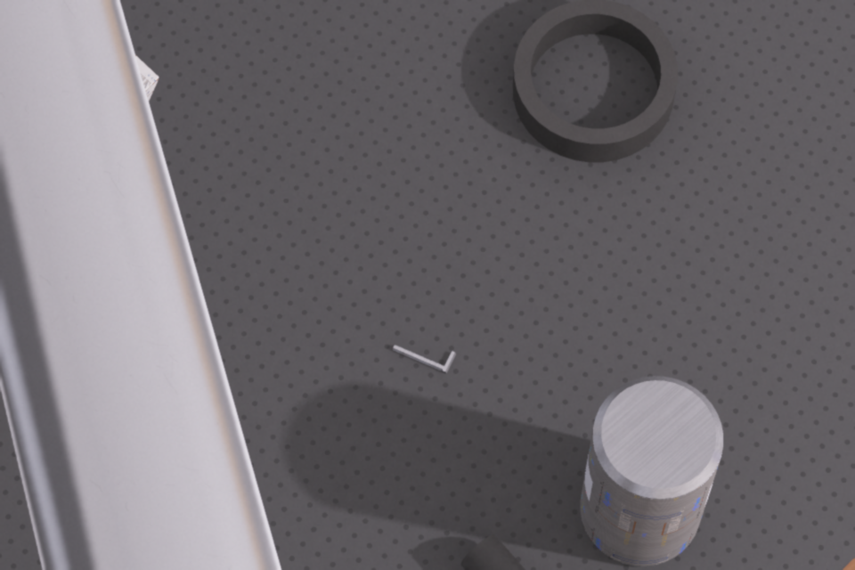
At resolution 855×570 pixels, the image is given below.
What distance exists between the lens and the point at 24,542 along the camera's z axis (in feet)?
4.428

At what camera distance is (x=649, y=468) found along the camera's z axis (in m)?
1.237

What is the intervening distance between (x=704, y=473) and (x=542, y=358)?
18.0 cm

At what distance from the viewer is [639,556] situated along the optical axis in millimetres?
1323

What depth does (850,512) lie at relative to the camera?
1.356 meters

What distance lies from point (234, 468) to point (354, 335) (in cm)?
56.9

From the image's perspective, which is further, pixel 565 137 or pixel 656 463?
pixel 565 137

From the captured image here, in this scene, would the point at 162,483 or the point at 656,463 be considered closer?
the point at 162,483

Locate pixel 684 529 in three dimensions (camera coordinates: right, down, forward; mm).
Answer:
(135, 128, 1299)

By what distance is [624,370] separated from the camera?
139.0 centimetres

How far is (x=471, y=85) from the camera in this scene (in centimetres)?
146.2

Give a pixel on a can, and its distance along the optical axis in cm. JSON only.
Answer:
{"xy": [649, 469], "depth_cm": 123.7}

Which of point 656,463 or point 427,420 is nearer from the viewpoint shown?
point 656,463

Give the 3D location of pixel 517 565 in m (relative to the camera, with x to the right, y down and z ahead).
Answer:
(0.048, 0.150, 1.321)

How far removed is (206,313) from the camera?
2.887 ft

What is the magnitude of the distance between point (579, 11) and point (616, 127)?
0.080m

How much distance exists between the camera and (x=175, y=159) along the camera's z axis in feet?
4.734

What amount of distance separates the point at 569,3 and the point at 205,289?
0.274 meters
